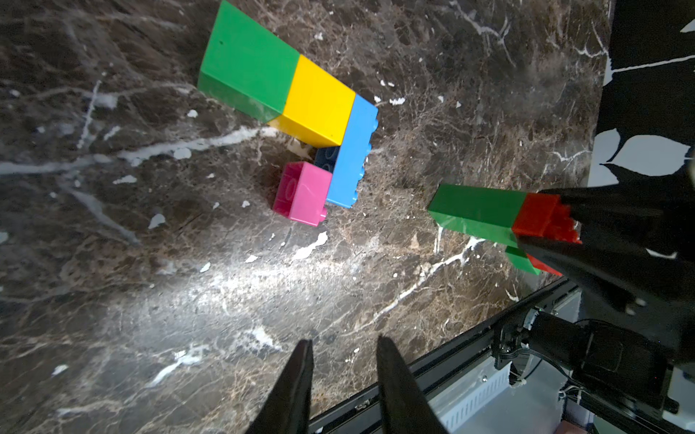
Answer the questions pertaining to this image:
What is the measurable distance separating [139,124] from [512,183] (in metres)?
0.397

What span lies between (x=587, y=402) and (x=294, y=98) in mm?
861

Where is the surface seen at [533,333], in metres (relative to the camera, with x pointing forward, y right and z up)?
(0.373, 0.296, -0.178)

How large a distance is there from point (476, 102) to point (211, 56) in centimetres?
26.5

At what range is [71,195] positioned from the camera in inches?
4.38

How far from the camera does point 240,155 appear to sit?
147mm

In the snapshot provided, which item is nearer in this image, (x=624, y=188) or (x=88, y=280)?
(x=88, y=280)

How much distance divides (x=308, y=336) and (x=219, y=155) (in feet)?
0.453

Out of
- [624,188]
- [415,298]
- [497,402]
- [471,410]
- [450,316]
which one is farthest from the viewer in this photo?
[497,402]

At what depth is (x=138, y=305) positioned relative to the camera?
0.130 metres

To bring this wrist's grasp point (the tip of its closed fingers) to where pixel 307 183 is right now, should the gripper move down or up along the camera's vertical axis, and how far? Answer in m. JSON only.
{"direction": "up", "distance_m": 0.065}

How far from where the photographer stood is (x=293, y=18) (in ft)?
0.505

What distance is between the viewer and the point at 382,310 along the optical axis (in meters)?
0.229

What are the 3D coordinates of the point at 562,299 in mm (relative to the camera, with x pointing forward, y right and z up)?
(492, 449, -168)

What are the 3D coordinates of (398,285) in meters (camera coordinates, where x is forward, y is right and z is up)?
(0.236, 0.056, -0.068)

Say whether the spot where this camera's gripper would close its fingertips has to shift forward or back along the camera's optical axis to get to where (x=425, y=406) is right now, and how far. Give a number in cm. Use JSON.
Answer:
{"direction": "back", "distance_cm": 3.3}

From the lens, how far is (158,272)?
0.435 ft

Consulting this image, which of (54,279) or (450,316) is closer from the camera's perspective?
(54,279)

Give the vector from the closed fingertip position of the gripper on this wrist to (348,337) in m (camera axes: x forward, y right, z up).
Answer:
(0.115, 0.006, -0.052)

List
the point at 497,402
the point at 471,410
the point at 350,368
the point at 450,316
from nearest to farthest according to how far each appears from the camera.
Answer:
the point at 350,368 → the point at 450,316 → the point at 471,410 → the point at 497,402

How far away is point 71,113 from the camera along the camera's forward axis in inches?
4.26

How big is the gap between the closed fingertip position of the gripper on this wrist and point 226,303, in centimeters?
9.3

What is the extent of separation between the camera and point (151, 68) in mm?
121

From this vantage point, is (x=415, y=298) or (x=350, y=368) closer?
(x=350, y=368)

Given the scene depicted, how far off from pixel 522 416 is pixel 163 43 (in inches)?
27.89

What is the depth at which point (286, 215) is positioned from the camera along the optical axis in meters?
0.140

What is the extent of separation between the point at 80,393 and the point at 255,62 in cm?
17.7
